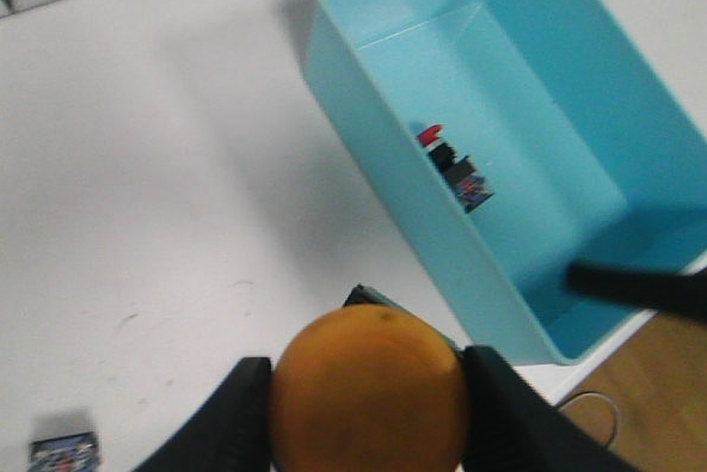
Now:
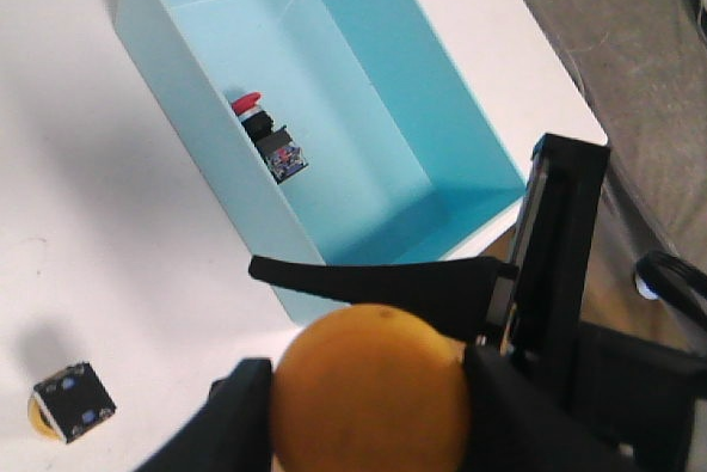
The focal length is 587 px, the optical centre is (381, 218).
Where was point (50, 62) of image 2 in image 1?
[251, 115]
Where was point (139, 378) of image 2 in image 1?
hidden
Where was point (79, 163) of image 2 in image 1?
[279, 207]
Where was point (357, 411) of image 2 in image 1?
moved
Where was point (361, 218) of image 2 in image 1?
[552, 247]
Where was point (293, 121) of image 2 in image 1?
[475, 150]
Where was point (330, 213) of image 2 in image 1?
[518, 243]
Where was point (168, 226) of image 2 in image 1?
[360, 264]
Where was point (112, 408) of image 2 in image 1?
hidden
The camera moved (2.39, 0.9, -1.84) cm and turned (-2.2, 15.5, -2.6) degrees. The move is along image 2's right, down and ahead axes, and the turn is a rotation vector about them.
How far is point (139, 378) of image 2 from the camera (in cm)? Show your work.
Same point in image 1: hidden, so can't triangulate
Estimated depth: about 41.7 cm
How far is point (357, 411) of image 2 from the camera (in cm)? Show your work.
Same point in image 1: it moved, so can't triangulate
Estimated depth: about 10.2 cm
